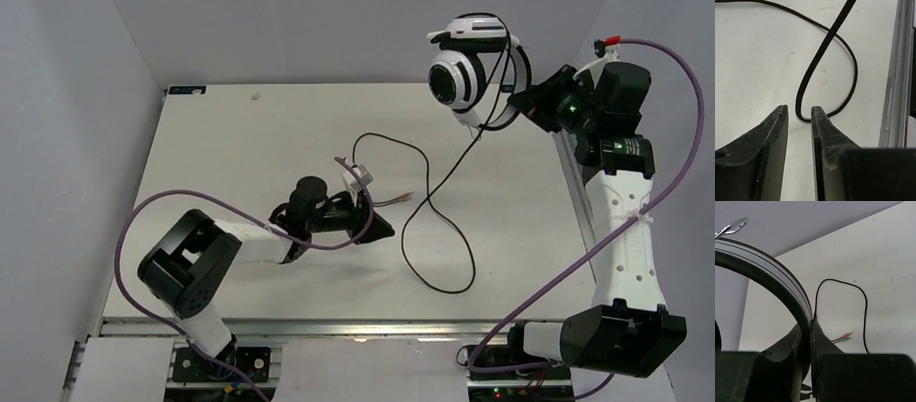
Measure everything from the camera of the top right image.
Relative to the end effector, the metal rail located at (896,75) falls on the right.
